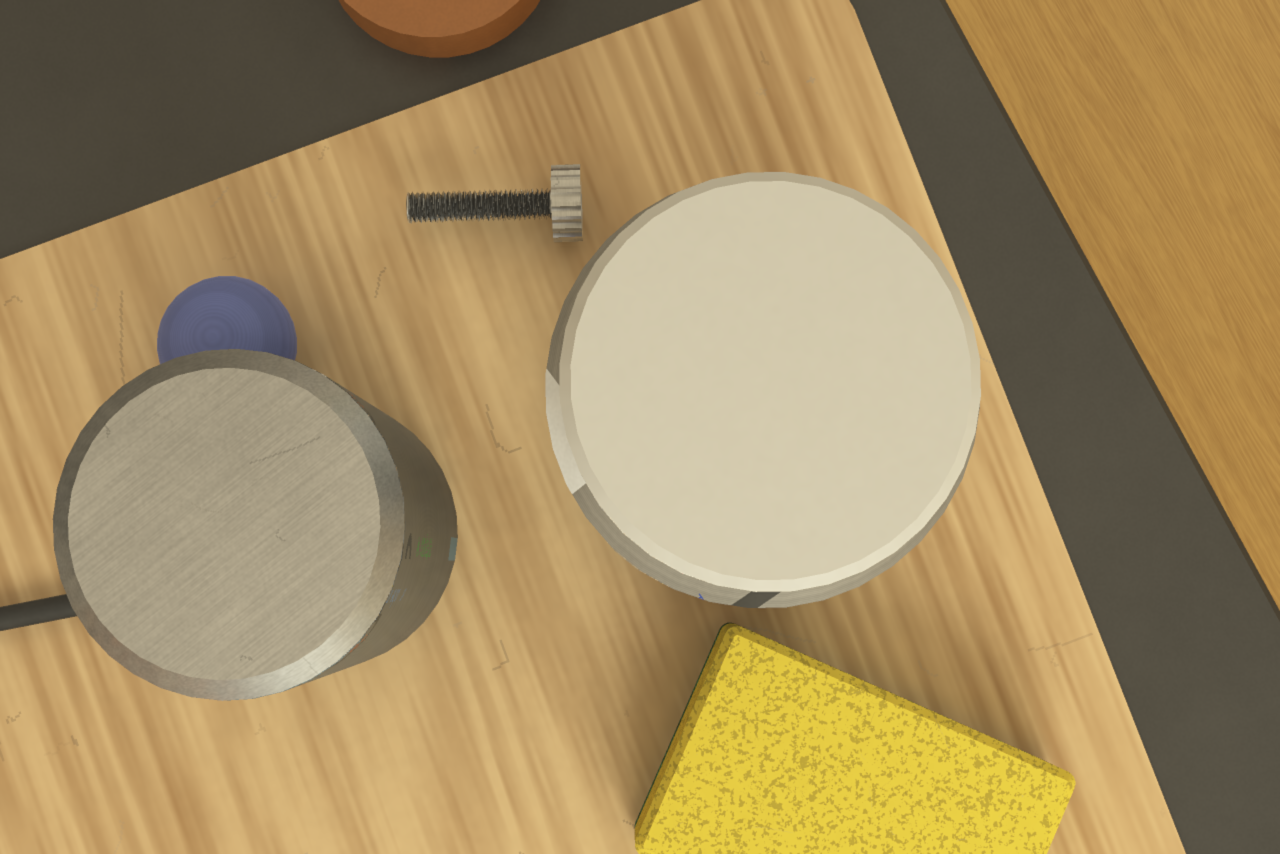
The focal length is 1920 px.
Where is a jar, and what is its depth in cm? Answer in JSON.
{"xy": [763, 389], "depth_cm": 32.9}
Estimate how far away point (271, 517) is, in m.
0.357
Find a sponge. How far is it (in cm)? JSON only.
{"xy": [835, 768], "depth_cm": 44.3}
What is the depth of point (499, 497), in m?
0.480
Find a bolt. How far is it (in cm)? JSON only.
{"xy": [510, 205], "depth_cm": 47.2}
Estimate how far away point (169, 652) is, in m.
0.355
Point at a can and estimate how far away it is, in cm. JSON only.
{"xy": [249, 526], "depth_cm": 35.7}
